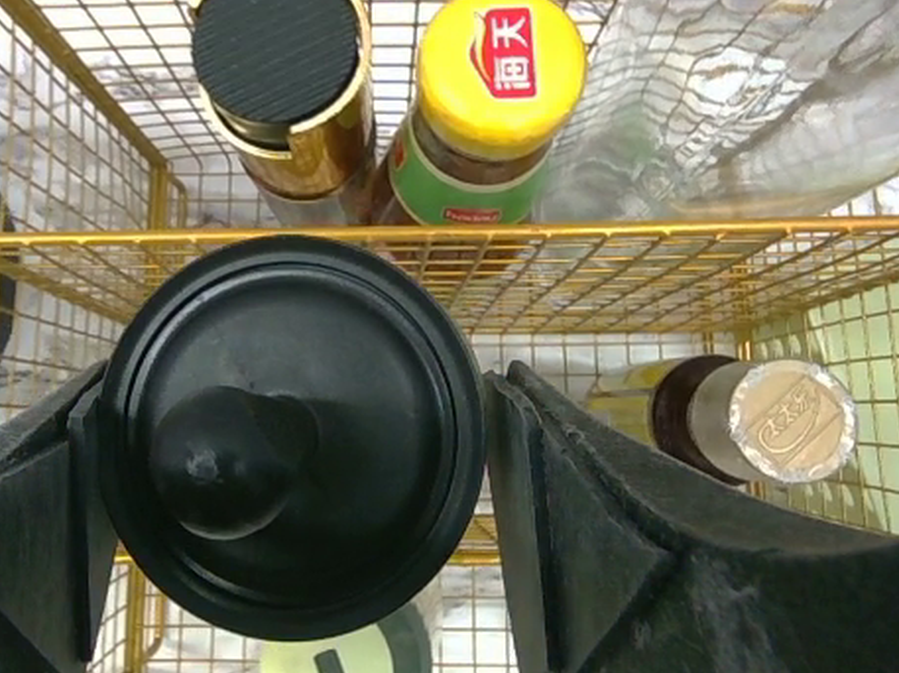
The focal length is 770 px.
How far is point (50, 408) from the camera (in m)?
0.112
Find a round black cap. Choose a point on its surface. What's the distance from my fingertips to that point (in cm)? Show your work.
Where the fingertips would meet: at (316, 378), depth ≈ 14.9 cm
Round black cap: at (294, 429), depth ≈ 10.6 cm
Ahead = object depth - fingertip depth = 10.6 - 14.9 = -4.3 cm
Right of the fingertips ≈ -0.1 cm
Down from the fingertips ≈ 0.2 cm
Straight-line distance = √(ahead² + right² + down²) = √((-4.3)² + (-0.1)² + 0.2²) = 4.3 cm
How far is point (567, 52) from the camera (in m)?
0.147
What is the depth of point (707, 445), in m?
0.189
